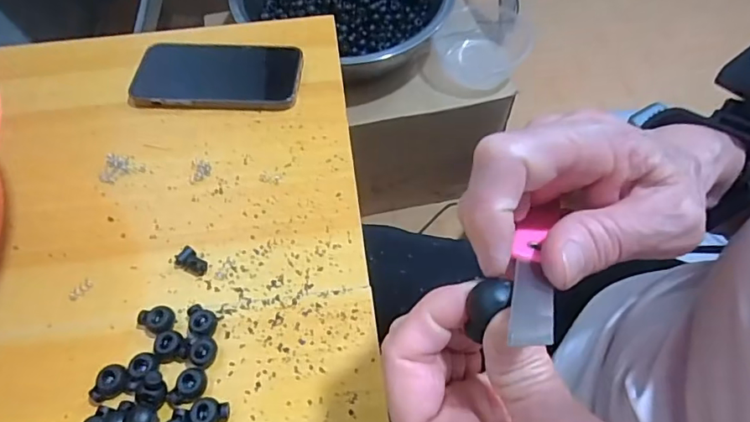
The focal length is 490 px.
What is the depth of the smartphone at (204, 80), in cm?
45.4
